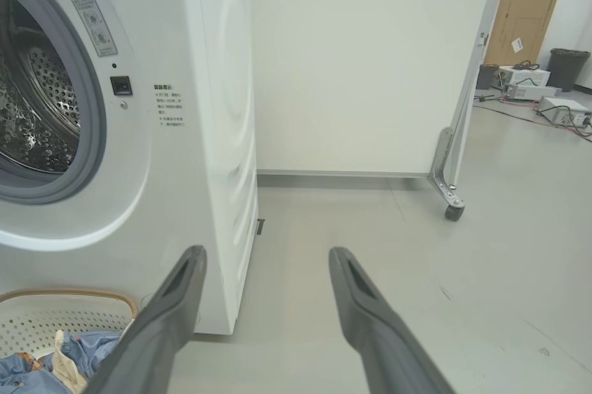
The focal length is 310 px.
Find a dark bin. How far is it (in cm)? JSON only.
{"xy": [565, 65], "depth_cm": 220.6}
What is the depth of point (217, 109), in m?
0.419
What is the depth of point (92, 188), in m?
0.440
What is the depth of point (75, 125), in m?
0.704
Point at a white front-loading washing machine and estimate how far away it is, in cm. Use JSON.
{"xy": [78, 95], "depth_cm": 36.4}
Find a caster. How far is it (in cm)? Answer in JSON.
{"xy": [452, 212], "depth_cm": 89.9}
